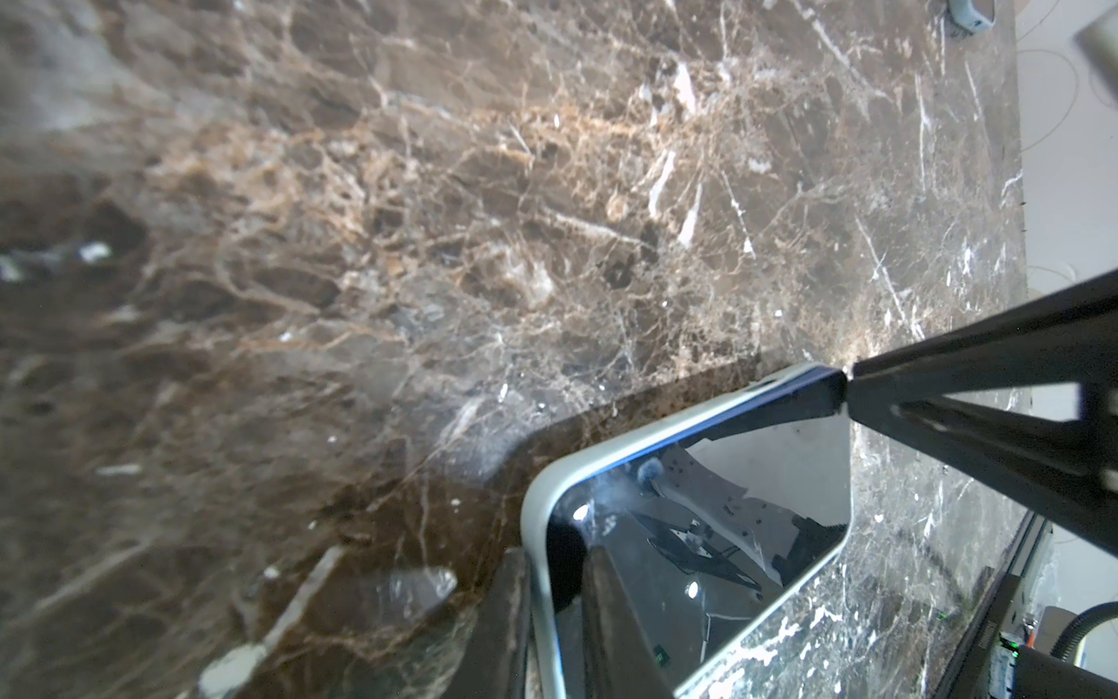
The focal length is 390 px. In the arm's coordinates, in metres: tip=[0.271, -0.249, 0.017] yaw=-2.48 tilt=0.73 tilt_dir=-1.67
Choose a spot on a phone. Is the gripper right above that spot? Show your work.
Phone: pixel (712, 498)
Spot straight below the gripper: (550, 575)
Offset right in the picture ≈ 0.060 m
Offset up in the picture ≈ 0.007 m
Picture right, in the arm's axes = (cos(yaw), sin(yaw)) = (cos(-2.48), sin(-2.48)) = (-0.789, -0.614)
Picture up, in the arm's axes = (-sin(yaw), cos(yaw)) = (0.614, -0.789)
Move = offset right * picture right + offset up * picture up = 0.060 * (-0.789, -0.614) + 0.007 * (0.614, -0.789) = (-0.043, -0.042) m
Target = tip + move = (0.271, -0.249) + (-0.043, -0.042) = (0.228, -0.291) m
Length of the move = sqrt((-0.043)^2 + (-0.042)^2) = 0.060 m
Lined up (within 0.02 m)? 0.060 >= 0.02, so no
